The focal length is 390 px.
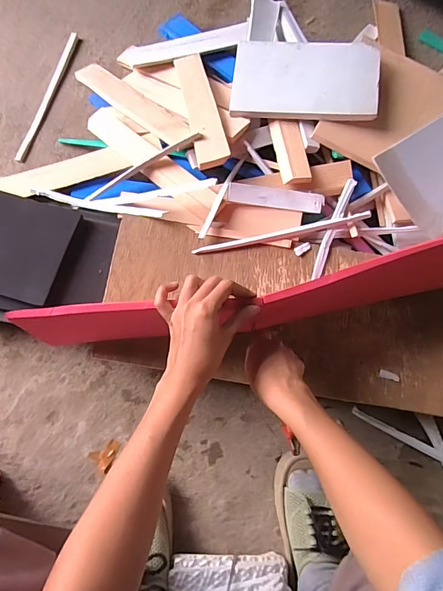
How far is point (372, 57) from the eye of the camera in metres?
0.610

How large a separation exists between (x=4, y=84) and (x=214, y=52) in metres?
0.401

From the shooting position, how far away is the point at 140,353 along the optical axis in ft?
1.856

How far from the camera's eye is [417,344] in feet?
1.879

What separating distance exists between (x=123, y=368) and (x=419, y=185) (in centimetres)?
53.6

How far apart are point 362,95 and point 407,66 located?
0.425ft

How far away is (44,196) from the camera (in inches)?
26.20

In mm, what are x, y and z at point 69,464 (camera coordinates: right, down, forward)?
(-228, 253, 588)

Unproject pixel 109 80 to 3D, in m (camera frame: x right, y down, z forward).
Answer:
(-0.208, -0.397, 0.727)

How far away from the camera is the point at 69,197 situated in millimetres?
668

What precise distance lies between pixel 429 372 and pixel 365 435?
0.138 m

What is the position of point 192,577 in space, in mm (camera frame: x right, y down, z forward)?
(-37, 361, 504)

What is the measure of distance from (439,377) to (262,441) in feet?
0.906

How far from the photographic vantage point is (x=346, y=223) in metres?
0.613

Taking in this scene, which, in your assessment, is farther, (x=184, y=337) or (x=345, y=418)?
(x=345, y=418)

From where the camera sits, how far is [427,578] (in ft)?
0.806

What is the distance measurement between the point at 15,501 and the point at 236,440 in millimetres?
333

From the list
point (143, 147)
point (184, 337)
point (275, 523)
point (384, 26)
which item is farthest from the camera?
point (384, 26)

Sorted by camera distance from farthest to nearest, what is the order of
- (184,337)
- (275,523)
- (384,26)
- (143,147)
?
(384,26) > (143,147) > (275,523) > (184,337)

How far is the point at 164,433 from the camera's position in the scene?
1.159 feet

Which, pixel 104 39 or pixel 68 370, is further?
pixel 104 39

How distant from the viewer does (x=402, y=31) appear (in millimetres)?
777

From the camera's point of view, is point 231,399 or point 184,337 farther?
point 231,399
